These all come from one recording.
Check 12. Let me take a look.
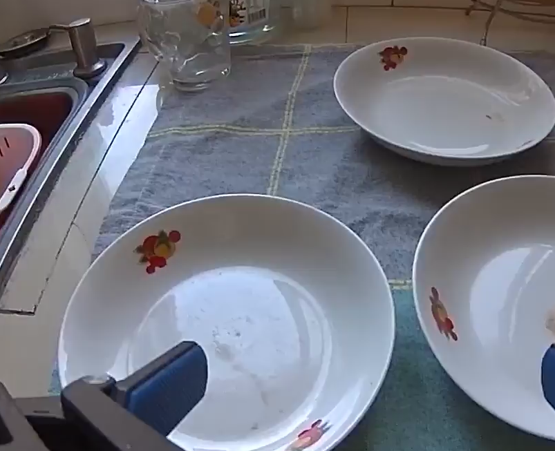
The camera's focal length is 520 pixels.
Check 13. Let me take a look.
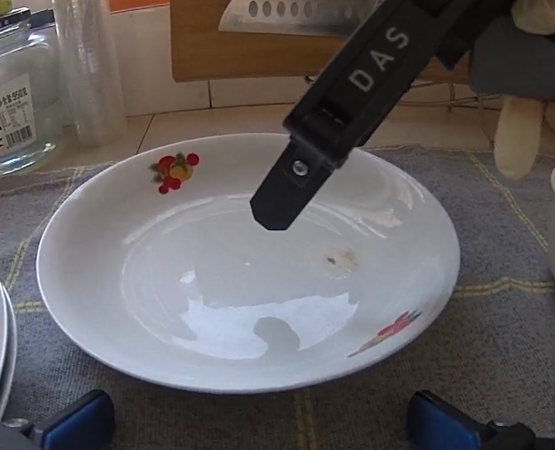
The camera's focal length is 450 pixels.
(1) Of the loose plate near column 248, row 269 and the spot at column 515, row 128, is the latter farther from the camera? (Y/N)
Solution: N
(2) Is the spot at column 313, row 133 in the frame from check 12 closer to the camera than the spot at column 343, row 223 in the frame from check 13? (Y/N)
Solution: N
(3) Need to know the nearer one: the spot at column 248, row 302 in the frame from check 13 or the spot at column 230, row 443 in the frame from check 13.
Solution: the spot at column 230, row 443 in the frame from check 13
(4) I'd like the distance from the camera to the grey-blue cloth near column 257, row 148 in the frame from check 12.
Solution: about 0.407 meters
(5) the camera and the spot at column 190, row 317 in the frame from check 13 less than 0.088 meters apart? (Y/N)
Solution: N
